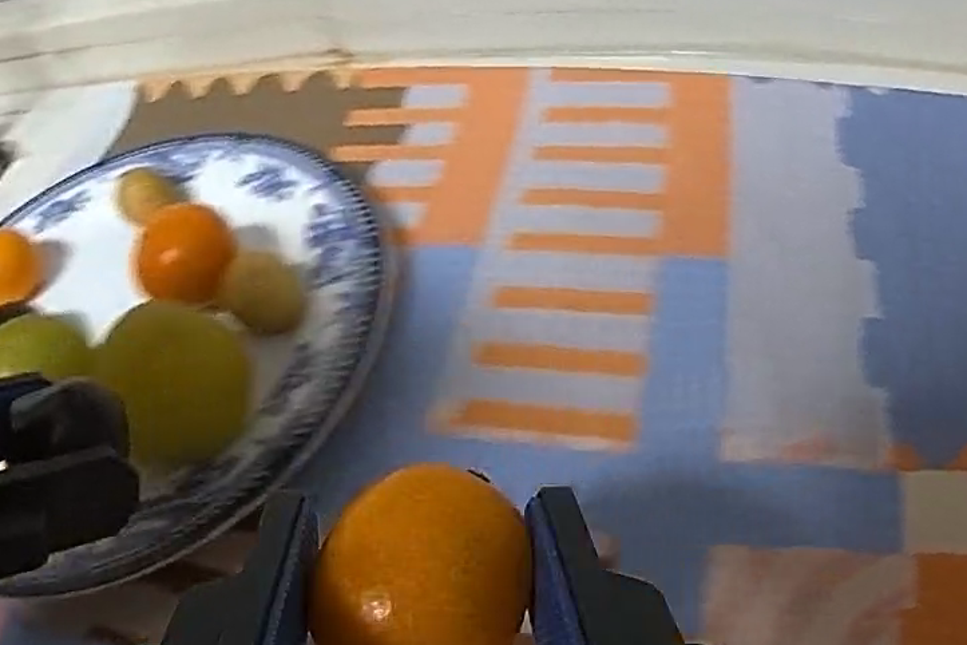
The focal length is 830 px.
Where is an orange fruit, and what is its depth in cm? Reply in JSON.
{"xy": [424, 569], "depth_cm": 10.3}
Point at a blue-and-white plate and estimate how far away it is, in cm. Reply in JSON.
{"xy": [284, 200], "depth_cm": 31.6}
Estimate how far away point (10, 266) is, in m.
0.308
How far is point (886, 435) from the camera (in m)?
0.202
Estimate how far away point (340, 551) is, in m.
0.111
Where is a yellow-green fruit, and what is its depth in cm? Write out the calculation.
Pixel: (179, 370)
Endpoints: (142, 304), (214, 455)
Apparent span = sqrt((214 - 142)^2 + (455 - 304)^2) = 167 px
Physical span ≈ 4.8 cm
Distance from the camera = focal length * physical span / apparent span = 830 * 4.8 / 167 = 23.9 cm
